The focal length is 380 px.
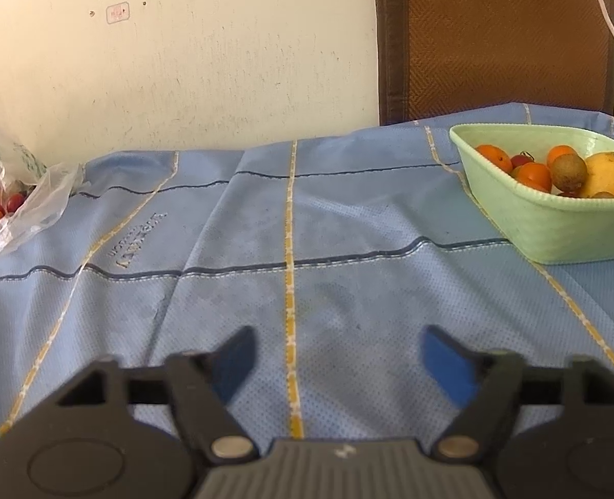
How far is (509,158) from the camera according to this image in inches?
12.21

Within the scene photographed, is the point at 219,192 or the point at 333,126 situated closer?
the point at 219,192

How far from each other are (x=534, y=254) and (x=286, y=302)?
0.506 ft

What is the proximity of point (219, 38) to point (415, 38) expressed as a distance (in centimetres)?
23.4

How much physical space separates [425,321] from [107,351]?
6.68 inches

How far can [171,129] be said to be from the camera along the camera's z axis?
0.459 meters

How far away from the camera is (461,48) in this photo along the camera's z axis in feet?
1.274

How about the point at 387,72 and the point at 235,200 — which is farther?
the point at 387,72

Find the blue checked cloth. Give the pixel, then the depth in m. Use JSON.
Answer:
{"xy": [335, 251], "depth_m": 0.246}

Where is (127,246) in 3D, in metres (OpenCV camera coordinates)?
(-0.142, -0.002, 0.279)

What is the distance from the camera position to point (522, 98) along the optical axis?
1.376 ft

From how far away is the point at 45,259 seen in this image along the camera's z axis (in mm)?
264

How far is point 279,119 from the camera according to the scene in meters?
0.459

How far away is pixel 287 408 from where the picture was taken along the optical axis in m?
0.149

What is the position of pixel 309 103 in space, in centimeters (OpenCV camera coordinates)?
(0.0, -17.9, 44.8)

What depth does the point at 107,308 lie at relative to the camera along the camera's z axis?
0.214 meters

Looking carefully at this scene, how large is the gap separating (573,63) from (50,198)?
0.641m

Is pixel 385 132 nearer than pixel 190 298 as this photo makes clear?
No
